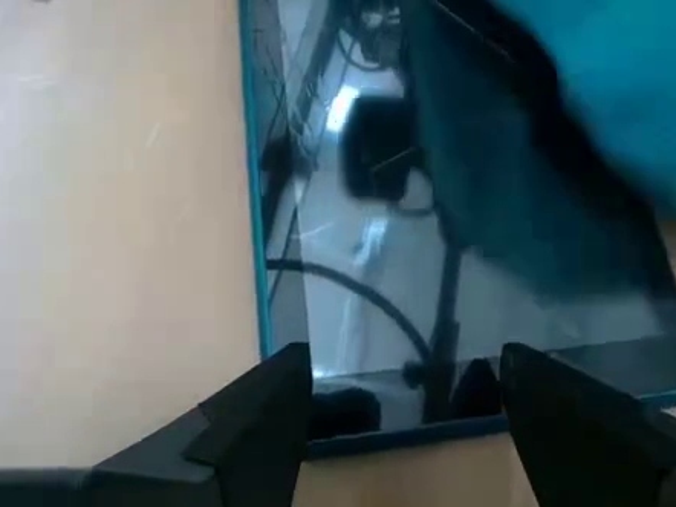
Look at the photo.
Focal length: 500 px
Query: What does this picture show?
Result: A shiny, reflective panel with blue-green edges lies on a pale tan surface, with teal material over its upper right and black gripper jaws in the foreground.
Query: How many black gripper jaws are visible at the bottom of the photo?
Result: Two
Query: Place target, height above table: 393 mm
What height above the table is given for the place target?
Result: 393 mm
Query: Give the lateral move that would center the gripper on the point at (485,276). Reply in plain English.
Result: Around 24 millimeters to the right.
